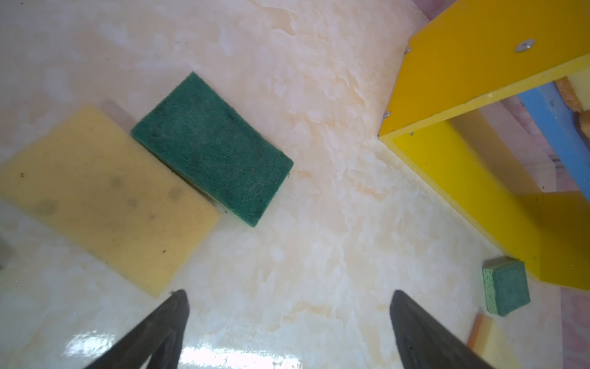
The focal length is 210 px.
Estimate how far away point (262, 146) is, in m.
0.19
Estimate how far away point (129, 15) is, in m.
0.17
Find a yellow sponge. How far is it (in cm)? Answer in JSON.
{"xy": [84, 180], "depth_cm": 13.3}
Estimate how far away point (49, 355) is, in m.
0.13
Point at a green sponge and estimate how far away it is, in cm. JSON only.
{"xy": [193, 131], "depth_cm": 16.5}
